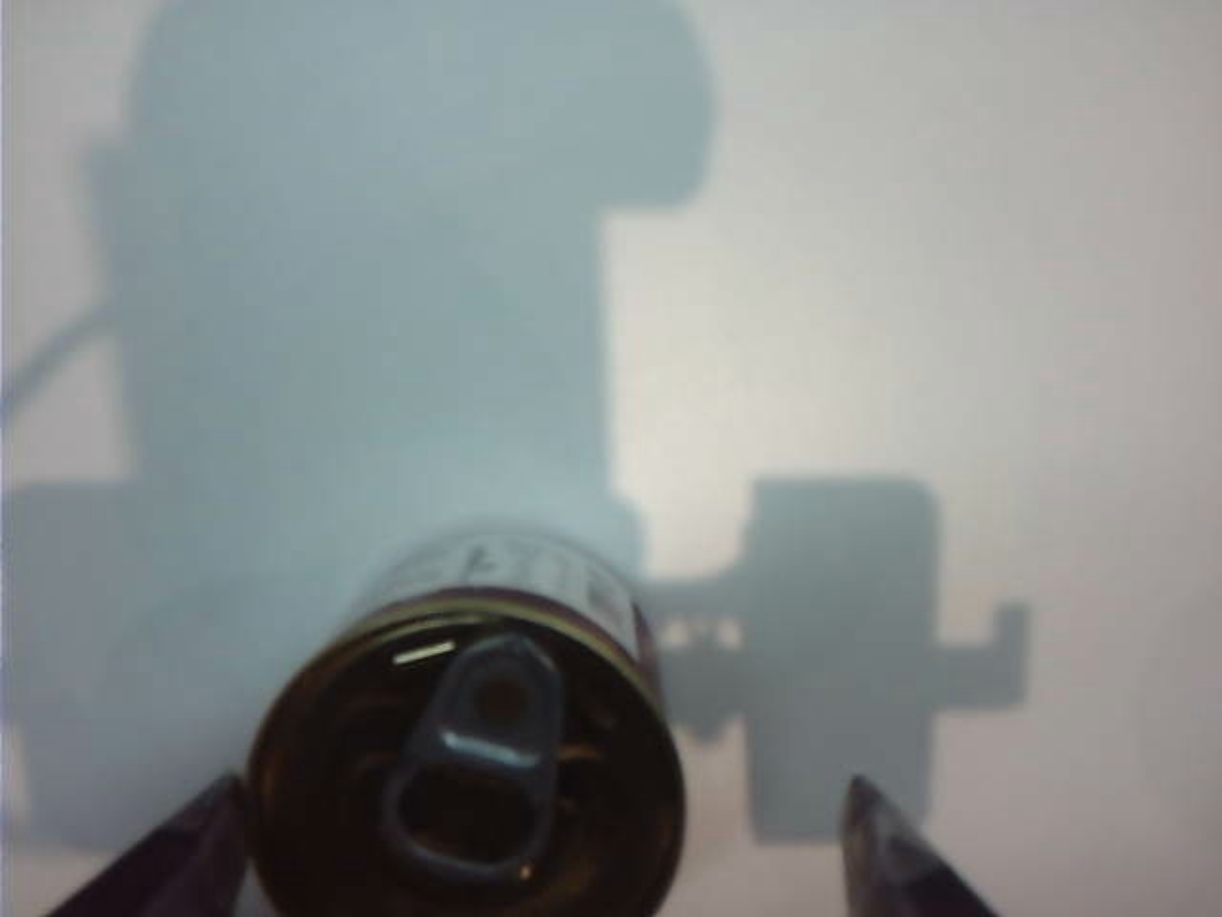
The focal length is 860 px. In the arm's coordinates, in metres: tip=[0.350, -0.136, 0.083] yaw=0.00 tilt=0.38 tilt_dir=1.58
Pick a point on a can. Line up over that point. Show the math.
Can: at (468, 755)
Spot straight below the gripper: (548, 775)
Offset right in the image ≈ -0.009 m
Offset up in the image ≈ 0.003 m
Image right, in the arm's axes = (cos(yaw), sin(yaw)) = (cos(0.00), sin(0.00)) = (1.000, 0.000)
Image up, in the arm's axes = (-sin(yaw), cos(yaw)) = (0.000, 1.000)
Move = offset right * image right + offset up * image up = -0.009 * (1.000, 0.000) + 0.003 * (0.000, 1.000) = (-0.009, 0.003) m
Goal = tip + move = (0.350, -0.136) + (-0.009, 0.003) = (0.341, -0.133) m
Length of the move = sqrt((-0.009)^2 + 0.003^2) = 0.009 m
Lined up before the move (within 0.02 m)? 0.009 < 0.02, so yes
